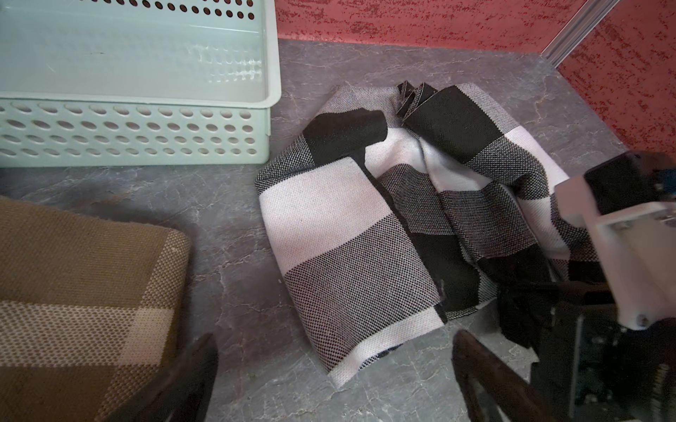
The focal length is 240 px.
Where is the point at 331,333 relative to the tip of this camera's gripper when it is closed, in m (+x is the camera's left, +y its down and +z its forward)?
(0.003, 0.039, 0.085)

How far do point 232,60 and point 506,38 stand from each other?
0.55m

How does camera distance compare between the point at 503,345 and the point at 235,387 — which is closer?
the point at 235,387

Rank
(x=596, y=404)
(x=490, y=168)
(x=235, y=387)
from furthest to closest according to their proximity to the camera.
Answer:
(x=490, y=168)
(x=235, y=387)
(x=596, y=404)

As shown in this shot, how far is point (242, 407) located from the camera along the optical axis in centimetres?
16.7

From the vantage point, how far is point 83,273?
0.510 ft

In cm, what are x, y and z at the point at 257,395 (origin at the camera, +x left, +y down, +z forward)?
(5.7, 12.7, 17.1)

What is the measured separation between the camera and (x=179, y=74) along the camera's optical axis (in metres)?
0.30

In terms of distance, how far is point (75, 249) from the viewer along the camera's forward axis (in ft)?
0.52

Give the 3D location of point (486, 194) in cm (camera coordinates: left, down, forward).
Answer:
(-18.6, -1.6, 29.2)

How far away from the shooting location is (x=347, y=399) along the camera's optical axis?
0.588ft

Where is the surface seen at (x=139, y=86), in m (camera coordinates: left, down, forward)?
(0.230, -0.135, 0.277)

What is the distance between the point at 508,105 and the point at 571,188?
328mm

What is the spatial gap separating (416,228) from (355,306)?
0.11m

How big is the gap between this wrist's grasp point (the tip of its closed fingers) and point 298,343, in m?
0.11

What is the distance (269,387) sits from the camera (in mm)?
175

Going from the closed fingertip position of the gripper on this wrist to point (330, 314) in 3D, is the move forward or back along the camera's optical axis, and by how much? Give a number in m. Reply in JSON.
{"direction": "forward", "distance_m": 0.091}

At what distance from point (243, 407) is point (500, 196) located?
32.2 cm

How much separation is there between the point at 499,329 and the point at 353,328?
0.484ft

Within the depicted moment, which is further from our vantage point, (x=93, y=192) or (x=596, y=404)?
(x=93, y=192)

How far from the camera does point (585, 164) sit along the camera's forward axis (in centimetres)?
36.6

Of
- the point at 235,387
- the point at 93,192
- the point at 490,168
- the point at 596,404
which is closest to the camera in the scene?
the point at 596,404

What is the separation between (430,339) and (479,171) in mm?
181

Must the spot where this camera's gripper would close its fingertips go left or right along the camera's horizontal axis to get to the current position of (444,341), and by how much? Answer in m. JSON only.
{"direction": "right", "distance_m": 0.097}

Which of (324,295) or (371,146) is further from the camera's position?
(371,146)

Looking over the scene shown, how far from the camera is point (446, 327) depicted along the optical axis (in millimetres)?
217

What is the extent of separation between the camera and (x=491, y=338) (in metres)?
0.22
